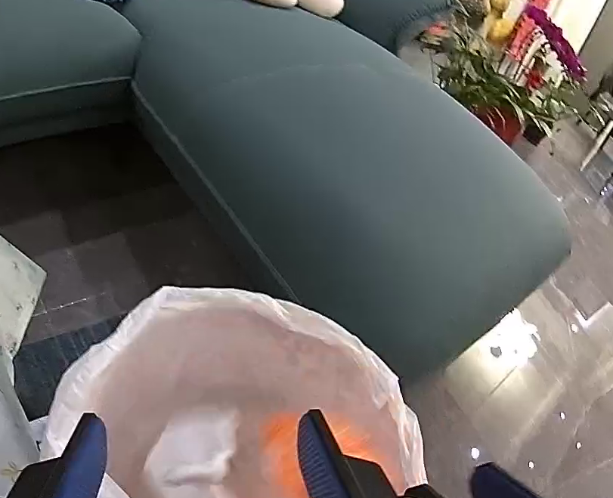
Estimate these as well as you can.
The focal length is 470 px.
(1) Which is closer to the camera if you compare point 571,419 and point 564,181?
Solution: point 571,419
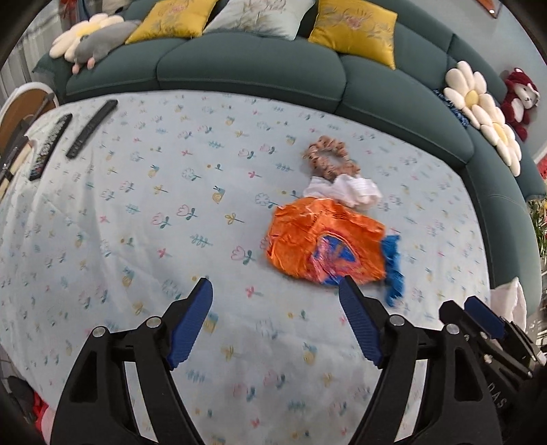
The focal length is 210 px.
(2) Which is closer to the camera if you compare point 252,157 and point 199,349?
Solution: point 199,349
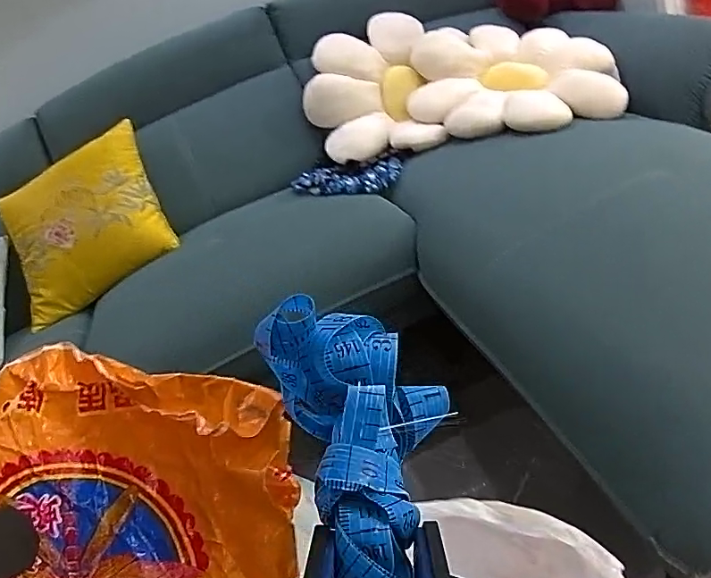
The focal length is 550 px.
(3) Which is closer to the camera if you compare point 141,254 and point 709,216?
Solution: point 709,216
